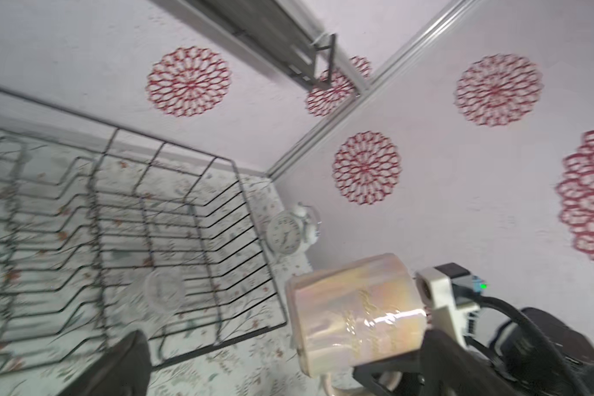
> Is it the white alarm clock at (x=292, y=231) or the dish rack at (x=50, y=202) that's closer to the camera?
The dish rack.
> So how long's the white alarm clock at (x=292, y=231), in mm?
154 mm.
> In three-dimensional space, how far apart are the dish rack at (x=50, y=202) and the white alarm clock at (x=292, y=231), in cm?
48.3 cm.
